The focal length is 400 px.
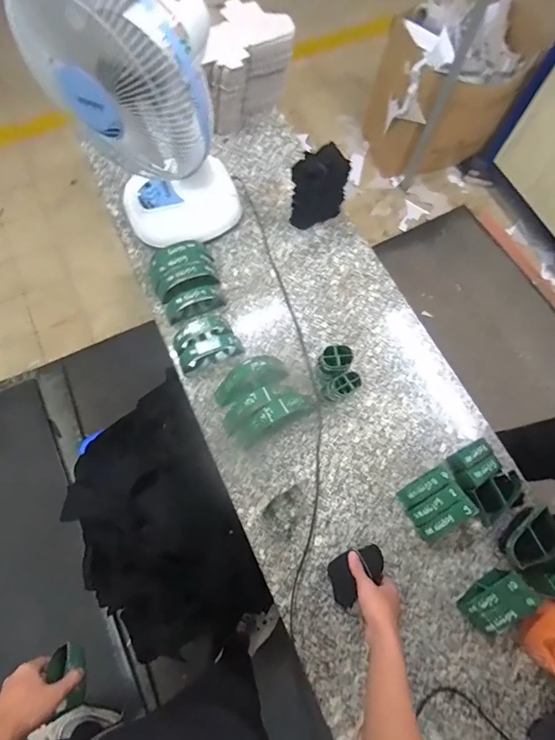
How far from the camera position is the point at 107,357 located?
1590mm

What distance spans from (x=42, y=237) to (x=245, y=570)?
70.67 inches

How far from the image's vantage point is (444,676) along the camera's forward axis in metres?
0.693

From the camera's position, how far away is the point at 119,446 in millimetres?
1099

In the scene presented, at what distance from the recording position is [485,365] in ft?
4.913

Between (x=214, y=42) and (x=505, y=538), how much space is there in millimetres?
1261

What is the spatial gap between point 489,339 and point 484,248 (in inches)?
16.30

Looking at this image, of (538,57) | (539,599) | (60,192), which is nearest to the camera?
(539,599)

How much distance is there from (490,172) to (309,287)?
165.0cm

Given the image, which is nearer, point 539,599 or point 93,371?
point 539,599

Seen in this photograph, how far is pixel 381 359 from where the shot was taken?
0.911 m

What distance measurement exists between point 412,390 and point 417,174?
163.4cm

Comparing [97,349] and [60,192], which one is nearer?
[97,349]

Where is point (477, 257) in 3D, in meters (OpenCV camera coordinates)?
(0.815, -0.460, 1.649)

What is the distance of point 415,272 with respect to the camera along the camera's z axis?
163.8cm

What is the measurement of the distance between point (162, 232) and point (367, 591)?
0.873 m

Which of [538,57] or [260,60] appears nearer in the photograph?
[260,60]

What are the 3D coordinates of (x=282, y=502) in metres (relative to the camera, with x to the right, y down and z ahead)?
(0.010, 0.258, 0.786)

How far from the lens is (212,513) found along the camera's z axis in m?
1.043

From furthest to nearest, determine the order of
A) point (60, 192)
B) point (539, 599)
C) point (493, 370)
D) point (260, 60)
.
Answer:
point (60, 192) > point (493, 370) > point (260, 60) > point (539, 599)

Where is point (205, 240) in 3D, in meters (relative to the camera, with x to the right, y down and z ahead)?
(-0.178, -0.318, 0.995)

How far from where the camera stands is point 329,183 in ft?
3.026

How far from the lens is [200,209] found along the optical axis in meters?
0.974
